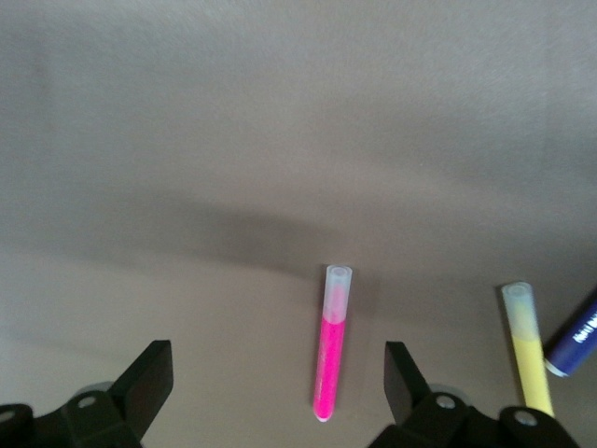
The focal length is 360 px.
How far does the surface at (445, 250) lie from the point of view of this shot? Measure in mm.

approx. 202 millimetres

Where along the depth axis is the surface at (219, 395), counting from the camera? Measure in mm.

approx. 276 millimetres

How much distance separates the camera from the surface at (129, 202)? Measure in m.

approx. 0.213 metres

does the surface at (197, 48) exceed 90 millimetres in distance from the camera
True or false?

true

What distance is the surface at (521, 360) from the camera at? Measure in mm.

approx. 220 millimetres

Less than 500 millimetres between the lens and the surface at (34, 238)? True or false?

true

